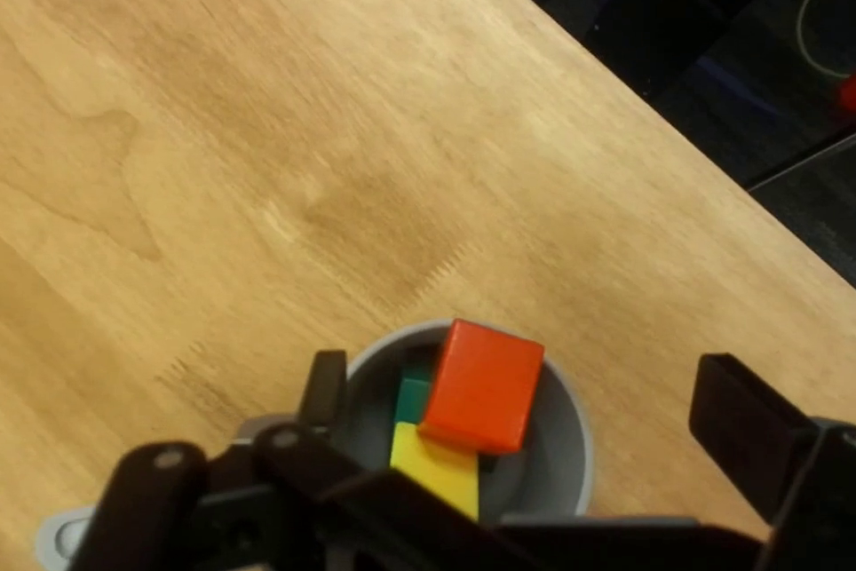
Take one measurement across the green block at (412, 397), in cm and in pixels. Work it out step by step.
Actual size ~ 2.1 cm
Edge pixels: (407, 423), (419, 364)
Apparent size = sqrt((419 - 407)**2 + (423 - 364)**2) = 60 px
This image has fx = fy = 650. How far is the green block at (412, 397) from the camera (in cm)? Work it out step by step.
Distance from the camera = focal length * actual size / apparent size = 650 * 2.1 / 60 = 22.8 cm
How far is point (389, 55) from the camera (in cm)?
27.4
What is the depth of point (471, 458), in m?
0.207
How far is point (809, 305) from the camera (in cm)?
26.9
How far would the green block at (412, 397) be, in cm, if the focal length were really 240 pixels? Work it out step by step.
Distance from the camera = focal length * actual size / apparent size = 240 * 2.1 / 60 = 8.4 cm
